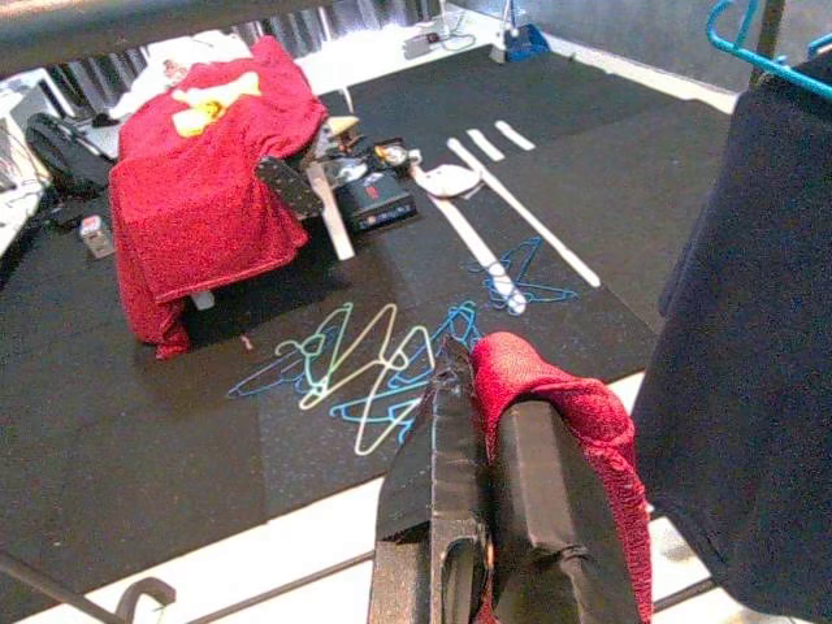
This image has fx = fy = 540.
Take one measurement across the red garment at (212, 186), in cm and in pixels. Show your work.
Actual size ≈ 67.2 cm
Edges: (117, 269), (316, 97)
Size in the image = sqrt((316 - 117)^2 + (269 - 97)^2) = 263 px
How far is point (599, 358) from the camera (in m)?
1.14
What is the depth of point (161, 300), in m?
1.26
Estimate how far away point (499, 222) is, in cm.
158.4
